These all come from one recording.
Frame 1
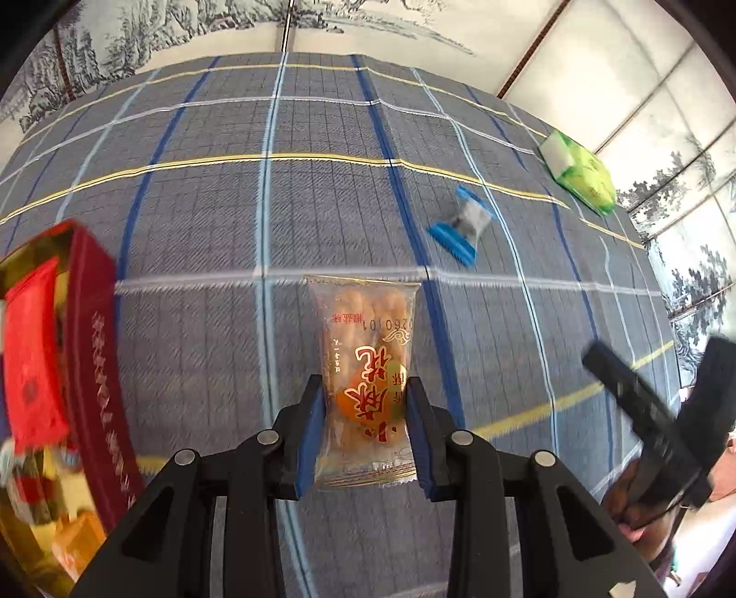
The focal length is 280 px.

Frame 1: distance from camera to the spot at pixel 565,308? around 22.1 centimetres
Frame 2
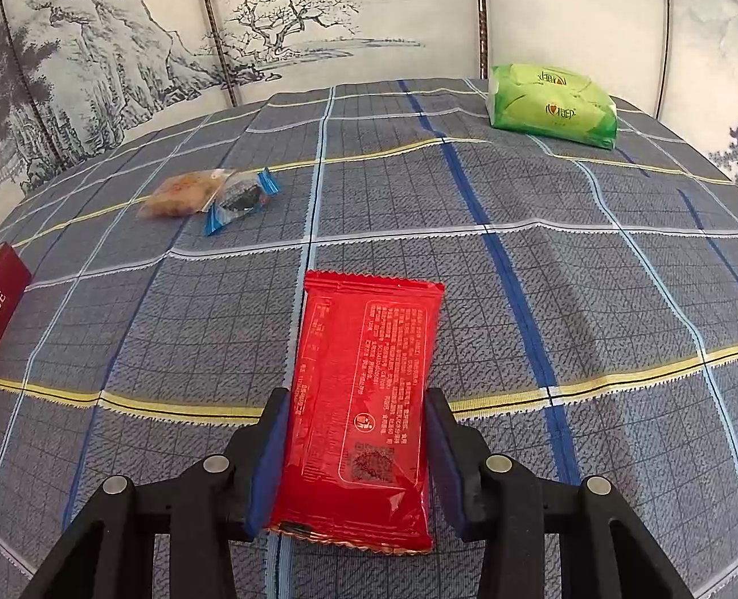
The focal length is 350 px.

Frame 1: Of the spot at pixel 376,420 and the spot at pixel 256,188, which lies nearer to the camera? the spot at pixel 376,420
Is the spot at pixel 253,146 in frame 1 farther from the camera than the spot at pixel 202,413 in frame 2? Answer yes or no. yes
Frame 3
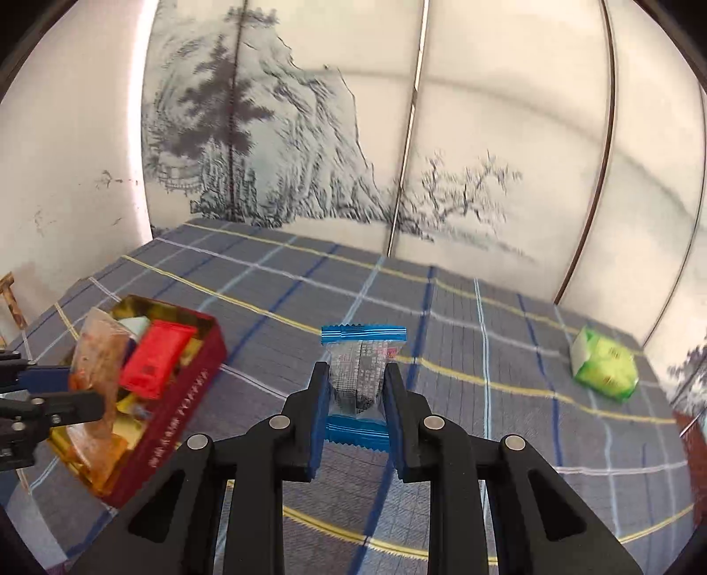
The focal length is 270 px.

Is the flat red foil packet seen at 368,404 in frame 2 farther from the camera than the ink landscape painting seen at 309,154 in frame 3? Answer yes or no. no
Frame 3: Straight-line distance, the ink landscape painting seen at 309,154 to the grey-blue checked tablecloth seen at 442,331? around 54.2 centimetres
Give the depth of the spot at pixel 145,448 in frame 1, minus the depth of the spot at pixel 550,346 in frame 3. -26.5 centimetres
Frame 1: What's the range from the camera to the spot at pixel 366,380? around 11.0 centimetres
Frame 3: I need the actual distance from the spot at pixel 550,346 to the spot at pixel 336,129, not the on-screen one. around 65.9 centimetres
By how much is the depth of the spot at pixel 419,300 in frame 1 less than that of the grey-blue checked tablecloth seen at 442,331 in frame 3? 19.8 centimetres
